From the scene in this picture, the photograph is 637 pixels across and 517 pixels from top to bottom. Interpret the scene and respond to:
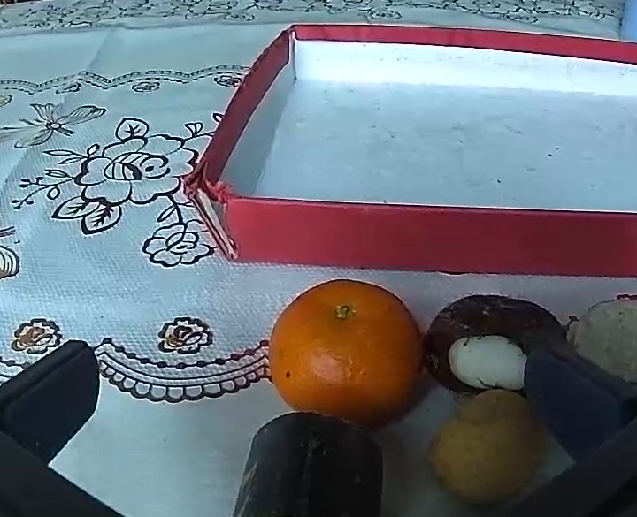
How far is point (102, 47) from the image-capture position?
455 millimetres

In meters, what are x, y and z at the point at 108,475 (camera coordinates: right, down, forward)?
(-0.057, 0.060, 0.169)

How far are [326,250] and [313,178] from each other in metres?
0.071

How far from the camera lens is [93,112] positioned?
14.39 inches

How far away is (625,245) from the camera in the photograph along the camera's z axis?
22.2 centimetres

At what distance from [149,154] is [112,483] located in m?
0.192

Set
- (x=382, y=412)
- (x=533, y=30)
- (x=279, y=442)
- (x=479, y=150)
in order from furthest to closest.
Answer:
(x=533, y=30)
(x=479, y=150)
(x=382, y=412)
(x=279, y=442)

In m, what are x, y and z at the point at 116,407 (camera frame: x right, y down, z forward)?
(-0.060, 0.046, 0.189)

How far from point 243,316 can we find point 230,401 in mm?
38

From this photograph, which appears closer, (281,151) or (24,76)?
(281,151)

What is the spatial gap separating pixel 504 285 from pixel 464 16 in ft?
1.169

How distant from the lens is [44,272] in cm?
24.1

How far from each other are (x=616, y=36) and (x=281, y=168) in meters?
0.354

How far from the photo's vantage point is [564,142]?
0.324 meters

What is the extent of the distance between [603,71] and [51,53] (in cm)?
38.8

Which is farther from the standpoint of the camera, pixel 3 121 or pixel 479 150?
pixel 3 121

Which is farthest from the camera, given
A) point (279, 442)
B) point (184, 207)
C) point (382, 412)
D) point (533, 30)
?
point (533, 30)

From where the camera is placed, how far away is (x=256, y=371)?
204 mm

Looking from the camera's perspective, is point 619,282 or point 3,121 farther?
point 3,121

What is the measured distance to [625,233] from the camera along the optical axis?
0.218 meters

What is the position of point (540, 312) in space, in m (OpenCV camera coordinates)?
(0.065, 0.017, 0.187)

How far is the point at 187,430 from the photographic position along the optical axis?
18.3cm

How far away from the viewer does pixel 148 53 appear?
443 mm
